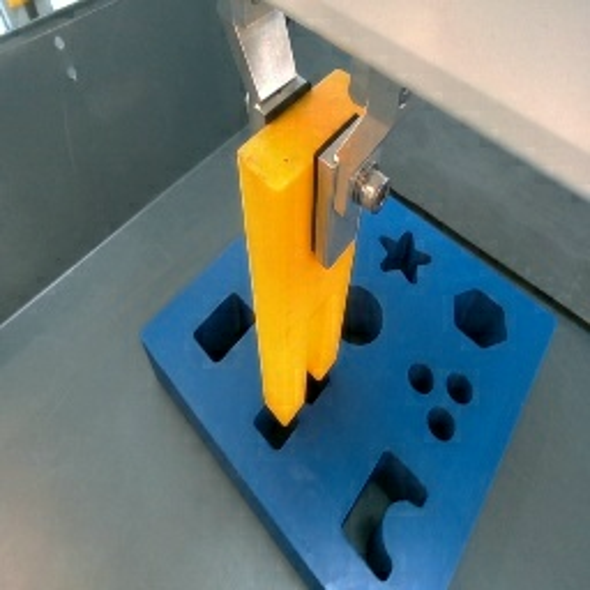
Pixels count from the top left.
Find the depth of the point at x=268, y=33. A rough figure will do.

The range from the camera to the point at x=268, y=33 is 0.11 m.

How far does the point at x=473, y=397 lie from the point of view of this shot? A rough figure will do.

The camera sees the point at x=473, y=397 at a depth of 0.25 m.

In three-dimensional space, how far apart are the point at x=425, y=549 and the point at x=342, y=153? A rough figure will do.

The distance of the point at x=425, y=549 from the point at x=342, y=153 is about 0.18 m.

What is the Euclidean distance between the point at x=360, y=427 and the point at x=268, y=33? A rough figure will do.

The distance separating the point at x=360, y=427 and the point at x=268, y=33 is roughly 0.18 m.

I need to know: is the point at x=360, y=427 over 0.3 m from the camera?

No

